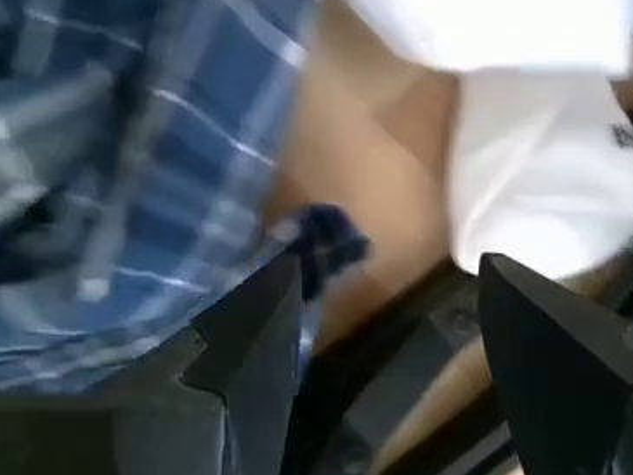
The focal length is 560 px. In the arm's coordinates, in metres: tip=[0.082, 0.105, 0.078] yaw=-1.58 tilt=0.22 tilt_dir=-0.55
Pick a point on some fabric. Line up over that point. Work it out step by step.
Fabric: at (552, 198)
Where the gripper would land: (351, 218)
Error right in the picture ≈ 0.066 m
Error up in the picture ≈ 0.003 m
Picture right, in the arm's axes = (cos(yaw), sin(yaw)) = (cos(-1.58), sin(-1.58)) = (-0.009, -1.000)
Picture up, in the arm's axes = (-sin(yaw), cos(yaw)) = (1.000, -0.009)
Move = error right × picture right + error up × picture up = 0.066 × (-0.009, -1.000) + 0.003 × (1.000, -0.009) = (0.002, -0.066) m
New position = tip + move = (0.082, 0.105) + (0.002, -0.066) = (0.084, 0.039) m
Length of the move = √(0.002² + (-0.066)²) = 0.066 m
Lined up before moving (within 0.02 m)? 0.066 ≥ 0.02, so no
